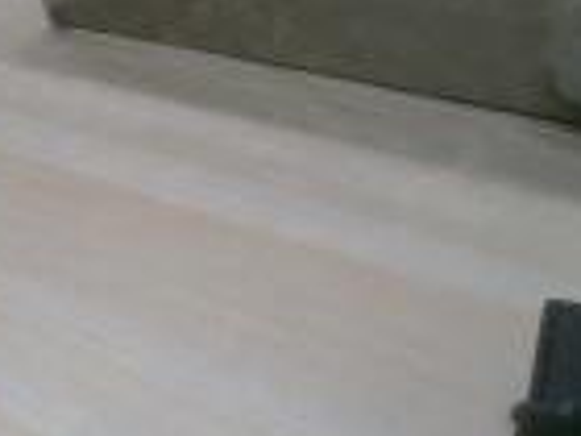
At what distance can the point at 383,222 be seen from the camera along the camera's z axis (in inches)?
9.58

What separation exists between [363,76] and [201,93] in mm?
53

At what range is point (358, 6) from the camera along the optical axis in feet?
0.868

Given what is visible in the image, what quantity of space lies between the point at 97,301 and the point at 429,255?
0.084 meters

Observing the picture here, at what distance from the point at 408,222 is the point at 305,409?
6.3 centimetres

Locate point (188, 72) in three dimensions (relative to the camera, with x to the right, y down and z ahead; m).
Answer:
(-0.036, -0.050, 0.312)

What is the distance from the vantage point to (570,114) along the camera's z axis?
10.12 inches

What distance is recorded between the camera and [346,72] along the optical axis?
0.937 feet

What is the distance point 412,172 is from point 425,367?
0.221ft

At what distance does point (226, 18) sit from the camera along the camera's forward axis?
0.971 feet

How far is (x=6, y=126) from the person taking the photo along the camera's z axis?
304 mm

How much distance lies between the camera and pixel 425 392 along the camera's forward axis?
7.94 inches

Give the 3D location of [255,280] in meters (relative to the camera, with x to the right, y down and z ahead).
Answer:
(-0.010, 0.016, 0.233)

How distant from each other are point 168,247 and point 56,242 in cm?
3.5

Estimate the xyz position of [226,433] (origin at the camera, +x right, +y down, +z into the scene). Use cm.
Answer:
(-1.4, 4.8, 19.8)

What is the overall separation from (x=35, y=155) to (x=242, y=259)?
9.1cm

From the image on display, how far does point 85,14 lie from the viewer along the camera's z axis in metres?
0.337

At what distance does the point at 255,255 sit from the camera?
0.789 feet
